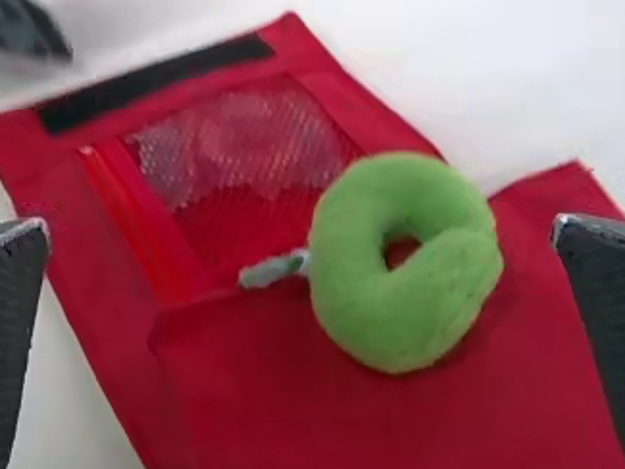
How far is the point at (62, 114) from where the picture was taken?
34.3 cm.
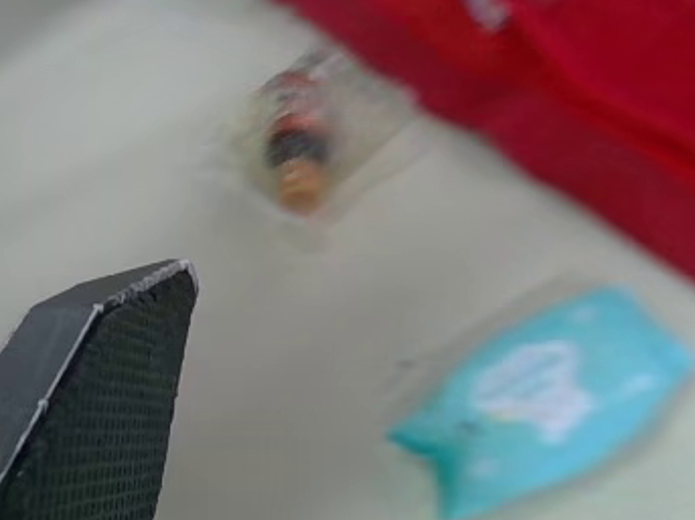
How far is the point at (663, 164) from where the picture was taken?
31.4 cm.
